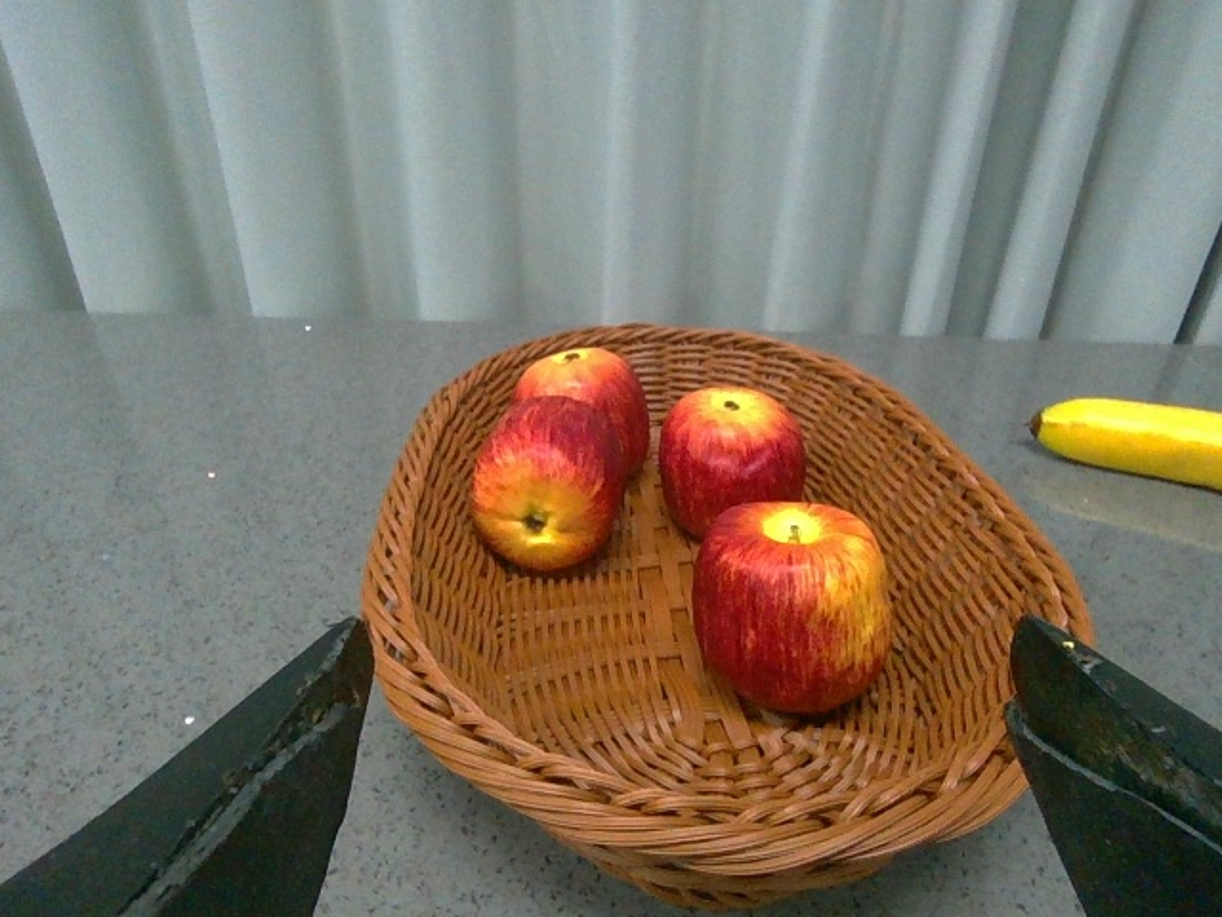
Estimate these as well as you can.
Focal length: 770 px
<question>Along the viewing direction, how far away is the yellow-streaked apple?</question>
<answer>23.6 cm</answer>
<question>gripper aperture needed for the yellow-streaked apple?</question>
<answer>6.5 cm</answer>
